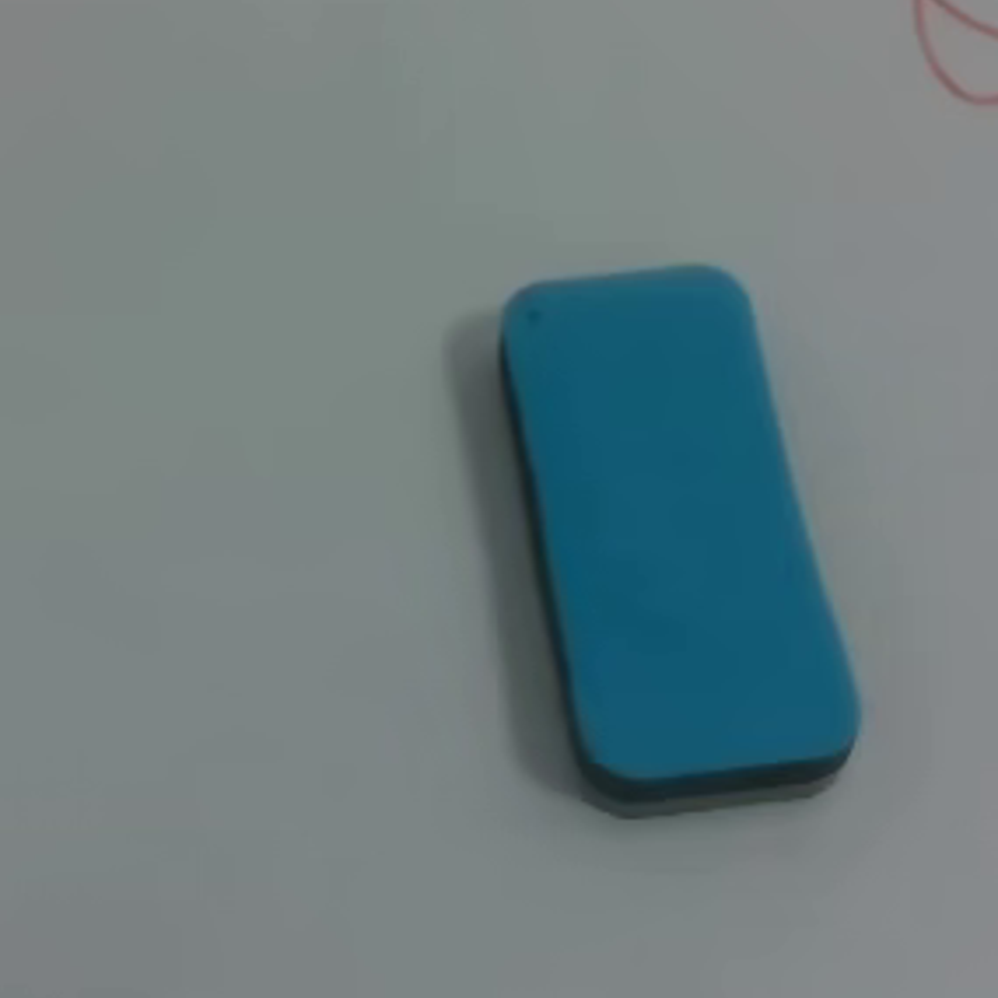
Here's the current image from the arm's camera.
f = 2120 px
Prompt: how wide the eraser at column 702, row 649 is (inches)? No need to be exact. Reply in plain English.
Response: A grasp on the eraser at column 702, row 649 requires a jaw opening of about 2 inches.

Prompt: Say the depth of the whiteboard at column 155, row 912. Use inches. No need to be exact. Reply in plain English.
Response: Measured from the camera, the whiteboard at column 155, row 912 is 14 inches away.

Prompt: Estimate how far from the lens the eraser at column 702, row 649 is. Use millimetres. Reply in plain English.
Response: The eraser at column 702, row 649 appears at a camera distance of 371 millimetres.

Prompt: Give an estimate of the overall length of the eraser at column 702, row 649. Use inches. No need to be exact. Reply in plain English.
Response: At full length, the eraser at column 702, row 649 measures close to 4 inches.

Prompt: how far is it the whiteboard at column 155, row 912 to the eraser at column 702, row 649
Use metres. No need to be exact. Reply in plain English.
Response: The vector from the whiteboard at column 155, row 912 to the eraser at column 702, row 649 has a length of 0.10 metres.

